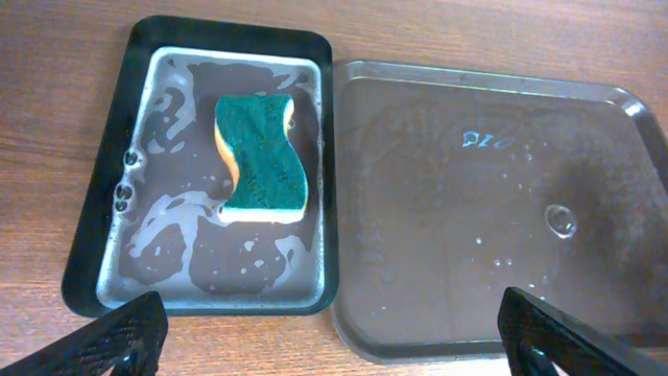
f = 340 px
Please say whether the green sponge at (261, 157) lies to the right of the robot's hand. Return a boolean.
False
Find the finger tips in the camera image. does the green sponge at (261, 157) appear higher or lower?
Higher
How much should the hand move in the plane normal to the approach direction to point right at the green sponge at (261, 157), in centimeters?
left by 6.3 and down by 3.2
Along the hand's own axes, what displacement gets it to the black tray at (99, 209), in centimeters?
left by 18.4, down by 5.8 and forward by 15.8
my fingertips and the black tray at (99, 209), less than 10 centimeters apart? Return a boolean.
False
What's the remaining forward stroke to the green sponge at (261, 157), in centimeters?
20.4
